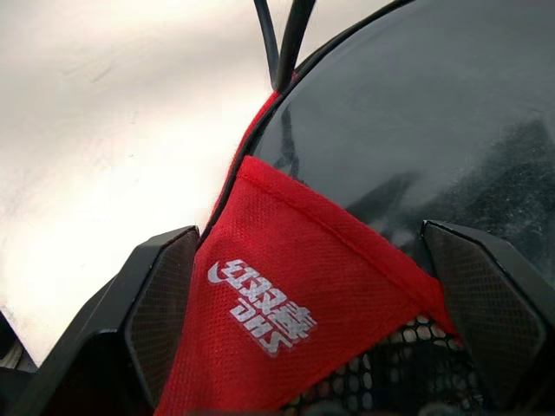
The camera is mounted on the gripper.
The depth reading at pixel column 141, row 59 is 0.200m.
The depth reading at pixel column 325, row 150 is 0.120m.
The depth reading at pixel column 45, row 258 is 0.145m.
